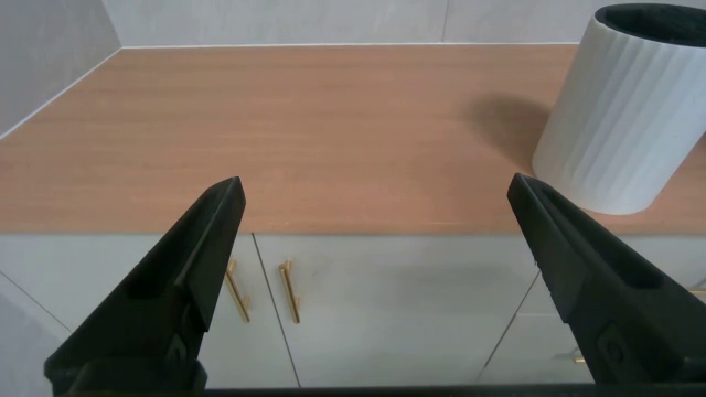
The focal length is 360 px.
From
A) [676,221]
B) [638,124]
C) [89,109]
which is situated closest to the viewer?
[638,124]

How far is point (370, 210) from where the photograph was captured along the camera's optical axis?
0.449m

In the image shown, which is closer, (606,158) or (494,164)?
(606,158)

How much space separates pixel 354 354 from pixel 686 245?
590mm

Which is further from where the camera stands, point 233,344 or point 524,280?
point 233,344

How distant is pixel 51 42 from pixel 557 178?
0.921 meters

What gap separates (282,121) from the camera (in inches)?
24.07

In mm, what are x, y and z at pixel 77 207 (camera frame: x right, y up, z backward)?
(-359, -6, -462)

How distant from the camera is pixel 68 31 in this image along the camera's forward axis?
28.48 inches

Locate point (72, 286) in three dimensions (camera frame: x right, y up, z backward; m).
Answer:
(-0.436, -0.129, -0.549)

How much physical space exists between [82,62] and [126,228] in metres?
0.557

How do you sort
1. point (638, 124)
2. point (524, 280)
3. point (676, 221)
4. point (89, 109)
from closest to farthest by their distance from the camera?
1. point (638, 124)
2. point (676, 221)
3. point (524, 280)
4. point (89, 109)

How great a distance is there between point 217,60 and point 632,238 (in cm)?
85.7

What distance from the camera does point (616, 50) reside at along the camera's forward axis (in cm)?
35.1

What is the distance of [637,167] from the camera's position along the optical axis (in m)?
0.393

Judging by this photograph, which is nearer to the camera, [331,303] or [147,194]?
[147,194]

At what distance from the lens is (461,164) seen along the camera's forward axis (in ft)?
1.701

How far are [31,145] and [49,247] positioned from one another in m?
0.213

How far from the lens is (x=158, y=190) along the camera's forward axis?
48.3 centimetres

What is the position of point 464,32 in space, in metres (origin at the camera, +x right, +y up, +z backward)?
(0.273, 0.416, -0.871)

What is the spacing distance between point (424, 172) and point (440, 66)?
1.294 feet

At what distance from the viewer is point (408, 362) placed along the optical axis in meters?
0.787

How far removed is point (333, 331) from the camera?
67.0 centimetres
